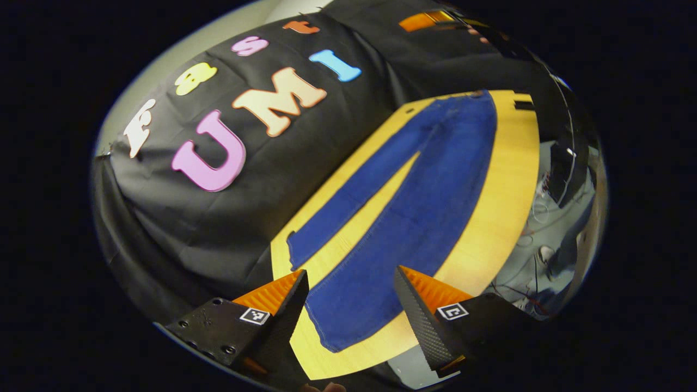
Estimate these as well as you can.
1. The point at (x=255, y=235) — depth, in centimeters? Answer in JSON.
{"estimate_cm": 71}
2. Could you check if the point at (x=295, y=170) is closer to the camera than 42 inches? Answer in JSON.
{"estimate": true}
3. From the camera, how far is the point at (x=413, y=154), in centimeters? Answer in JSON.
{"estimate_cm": 48}
